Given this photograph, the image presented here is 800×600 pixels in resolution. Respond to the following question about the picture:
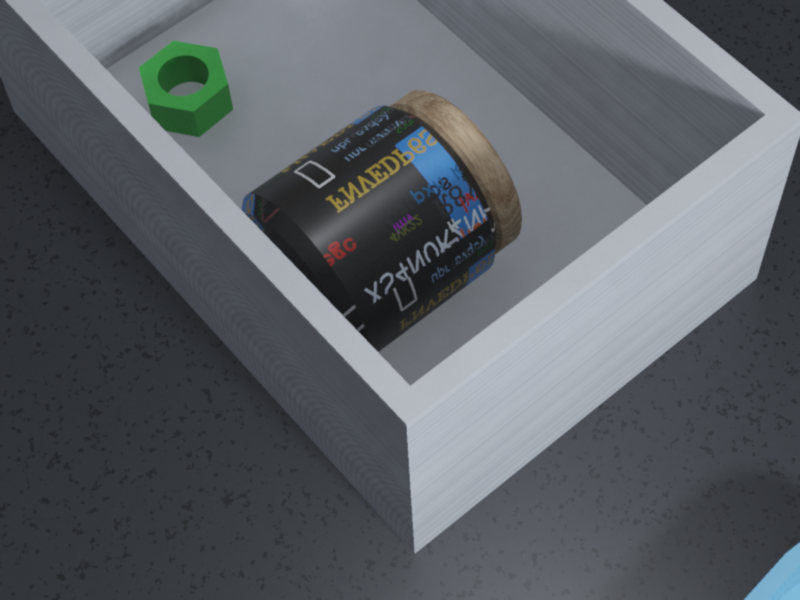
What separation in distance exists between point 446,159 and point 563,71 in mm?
102

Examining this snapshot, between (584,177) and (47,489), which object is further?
(584,177)

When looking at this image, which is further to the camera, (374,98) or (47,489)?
(374,98)

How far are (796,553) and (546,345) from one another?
5.04 inches

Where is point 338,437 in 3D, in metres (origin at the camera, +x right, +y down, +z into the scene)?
(-0.025, 0.055, 0.653)

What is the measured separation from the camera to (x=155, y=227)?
2.273ft

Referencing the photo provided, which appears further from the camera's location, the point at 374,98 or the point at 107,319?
the point at 374,98

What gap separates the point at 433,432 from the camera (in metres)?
0.586

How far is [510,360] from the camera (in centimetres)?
58.9

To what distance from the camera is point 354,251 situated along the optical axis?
0.644m

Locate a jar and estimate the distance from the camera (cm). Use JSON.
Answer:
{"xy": [392, 213], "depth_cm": 65.1}

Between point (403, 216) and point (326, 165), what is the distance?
3.9cm

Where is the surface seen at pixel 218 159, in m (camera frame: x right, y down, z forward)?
(-0.085, -0.066, 0.766)

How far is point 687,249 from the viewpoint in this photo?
637 mm

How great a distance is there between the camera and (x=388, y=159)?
659 mm

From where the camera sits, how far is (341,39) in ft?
2.627

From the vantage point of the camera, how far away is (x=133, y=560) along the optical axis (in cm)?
66.9

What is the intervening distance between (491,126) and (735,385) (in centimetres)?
17.1
